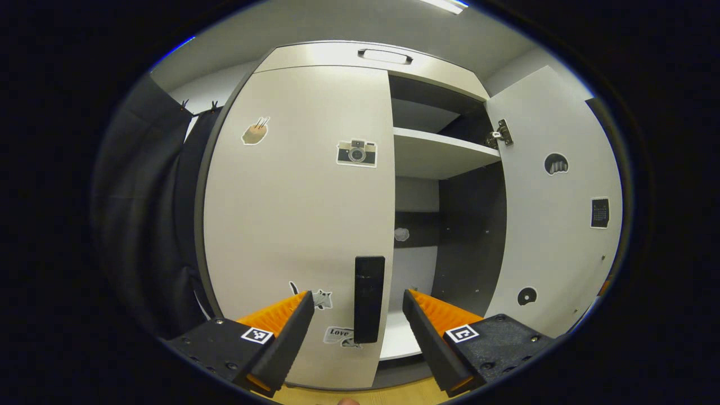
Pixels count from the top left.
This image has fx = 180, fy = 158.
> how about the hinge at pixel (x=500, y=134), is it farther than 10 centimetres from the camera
Yes.
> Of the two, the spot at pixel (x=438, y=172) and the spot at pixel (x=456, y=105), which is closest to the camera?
The spot at pixel (x=456, y=105).
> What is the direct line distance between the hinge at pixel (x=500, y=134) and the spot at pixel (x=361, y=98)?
~29.2 centimetres.
